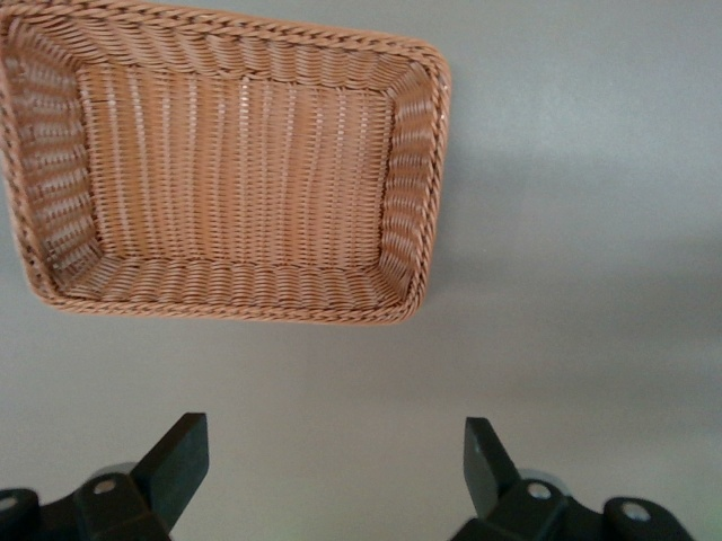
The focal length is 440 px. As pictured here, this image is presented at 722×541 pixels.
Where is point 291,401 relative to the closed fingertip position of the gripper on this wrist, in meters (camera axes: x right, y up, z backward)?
(-0.073, -0.083, -0.337)

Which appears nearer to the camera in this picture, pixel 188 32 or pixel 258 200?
pixel 188 32

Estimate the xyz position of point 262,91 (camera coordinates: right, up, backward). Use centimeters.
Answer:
(-9.1, 16.4, -38.8)

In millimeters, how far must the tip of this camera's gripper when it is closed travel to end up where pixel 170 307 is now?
275

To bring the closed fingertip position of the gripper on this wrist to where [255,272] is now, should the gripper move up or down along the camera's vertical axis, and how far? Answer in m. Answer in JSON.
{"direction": "up", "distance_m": 0.065}

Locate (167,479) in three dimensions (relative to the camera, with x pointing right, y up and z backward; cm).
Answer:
(-5.4, -5.6, -12.0)

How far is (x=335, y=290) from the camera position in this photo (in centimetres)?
43.0

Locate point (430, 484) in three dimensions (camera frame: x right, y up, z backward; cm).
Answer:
(8.6, -27.3, -56.8)

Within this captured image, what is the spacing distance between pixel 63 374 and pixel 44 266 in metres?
0.154

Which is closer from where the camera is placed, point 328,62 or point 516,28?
point 328,62

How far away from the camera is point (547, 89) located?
0.426 meters

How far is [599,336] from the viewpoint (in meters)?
0.528

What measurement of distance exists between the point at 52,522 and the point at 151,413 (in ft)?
1.410

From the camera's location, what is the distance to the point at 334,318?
1.338 ft

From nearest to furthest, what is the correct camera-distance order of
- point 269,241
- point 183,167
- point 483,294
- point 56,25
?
1. point 56,25
2. point 183,167
3. point 269,241
4. point 483,294

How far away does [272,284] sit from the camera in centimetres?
42.3

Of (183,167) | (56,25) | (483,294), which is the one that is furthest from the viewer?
(483,294)

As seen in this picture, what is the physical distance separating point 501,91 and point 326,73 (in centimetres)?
17.1

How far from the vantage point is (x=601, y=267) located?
499 mm

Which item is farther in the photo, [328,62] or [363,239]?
[363,239]

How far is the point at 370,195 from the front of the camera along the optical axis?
431 mm

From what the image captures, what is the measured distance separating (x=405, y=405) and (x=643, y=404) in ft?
1.062

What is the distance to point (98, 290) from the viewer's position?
0.387 metres

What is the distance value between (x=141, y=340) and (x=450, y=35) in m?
0.429

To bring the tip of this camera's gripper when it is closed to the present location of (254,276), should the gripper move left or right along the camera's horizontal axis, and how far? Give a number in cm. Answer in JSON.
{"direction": "left", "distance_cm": 9.7}

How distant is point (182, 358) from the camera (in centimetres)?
46.7

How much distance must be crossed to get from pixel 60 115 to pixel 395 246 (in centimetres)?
31.0
